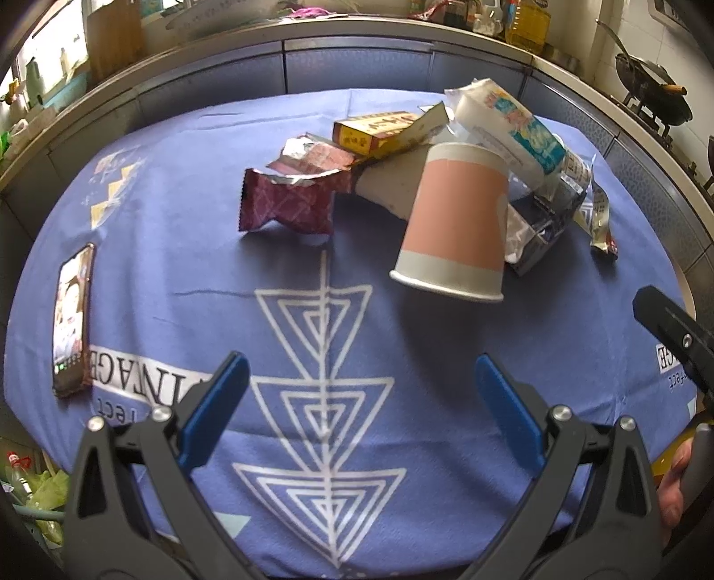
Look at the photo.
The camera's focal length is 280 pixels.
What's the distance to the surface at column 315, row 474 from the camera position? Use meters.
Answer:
About 0.132 m
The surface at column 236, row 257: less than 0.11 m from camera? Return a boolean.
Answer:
False
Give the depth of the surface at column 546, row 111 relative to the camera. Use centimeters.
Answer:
About 58.3 cm
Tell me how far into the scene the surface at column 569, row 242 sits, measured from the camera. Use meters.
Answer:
About 0.223 m
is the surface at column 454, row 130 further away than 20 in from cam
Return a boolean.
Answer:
False
